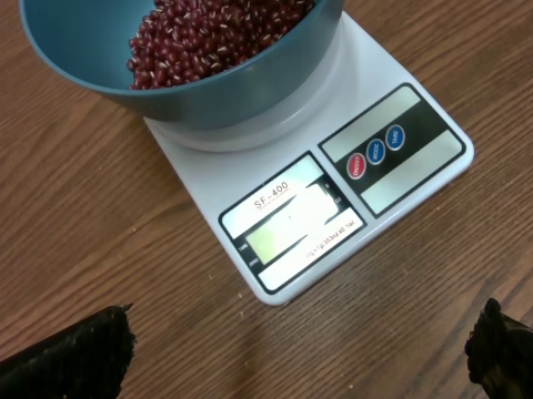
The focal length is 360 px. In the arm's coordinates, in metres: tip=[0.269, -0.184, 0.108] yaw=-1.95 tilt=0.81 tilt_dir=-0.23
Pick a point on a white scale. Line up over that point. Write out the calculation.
White scale: pixel (308, 176)
Where the gripper would land: (338, 328)
Error right in the picture ≈ -0.014 m
Error up in the picture ≈ 0.083 m
Picture right, in the arm's axes = (cos(yaw), sin(yaw)) = (cos(-1.95), sin(-1.95)) = (-0.370, -0.929)
Picture up, in the arm's axes = (-sin(yaw), cos(yaw)) = (0.929, -0.370)
Move = error right × picture right + error up × picture up = -0.014 × (-0.370, -0.929) + 0.083 × (0.929, -0.370) = (0.082, -0.018) m
Target = tip + move = (0.269, -0.184) + (0.082, -0.018) = (0.351, -0.202) m
Distance to move = √(0.082² + (-0.018)²) = 0.084 m
Lined up before the move (within 0.02 m)? 0.084 ≥ 0.02, so no
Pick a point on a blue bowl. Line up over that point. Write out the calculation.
Blue bowl: pixel (80, 31)
Where the gripper would land: (338, 328)
Error right in the picture ≈ -0.133 m
Error up in the picture ≈ 0.154 m
Picture right, in the arm's axes = (cos(yaw), sin(yaw)) = (cos(-1.95), sin(-1.95)) = (-0.370, -0.929)
Picture up, in the arm's axes = (-sin(yaw), cos(yaw)) = (0.929, -0.370)
Move = error right × picture right + error up × picture up = -0.133 × (-0.370, -0.929) + 0.154 × (0.929, -0.370) = (0.192, 0.067) m
Target = tip + move = (0.269, -0.184) + (0.192, 0.067) = (0.461, -0.117) m
Distance to move = √(0.192² + 0.067²) = 0.203 m
Lined up before the move (within 0.02 m)? 0.203 ≥ 0.02, so no
